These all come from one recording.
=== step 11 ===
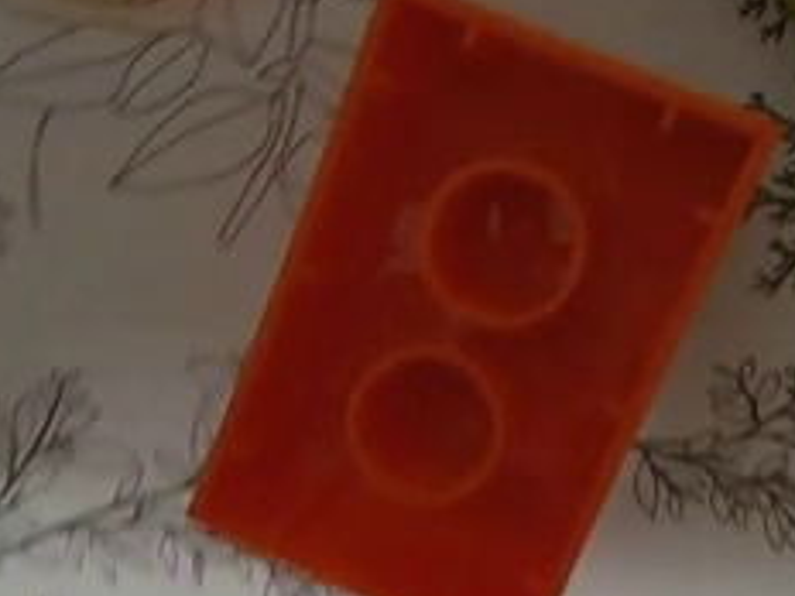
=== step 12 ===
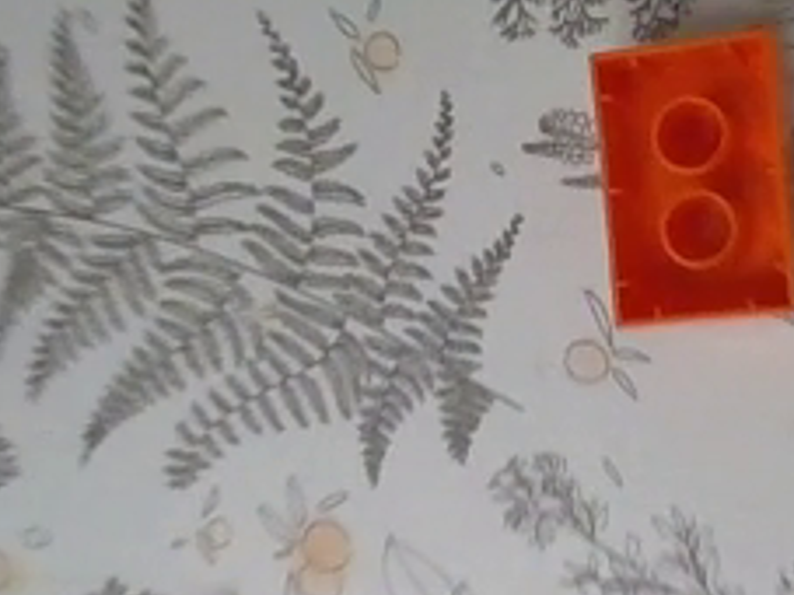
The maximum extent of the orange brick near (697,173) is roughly 48 mm.
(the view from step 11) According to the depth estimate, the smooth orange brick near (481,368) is 107 mm from the camera.
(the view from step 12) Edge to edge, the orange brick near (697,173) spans 32 mm.
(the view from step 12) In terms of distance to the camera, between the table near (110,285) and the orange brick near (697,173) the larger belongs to the table.
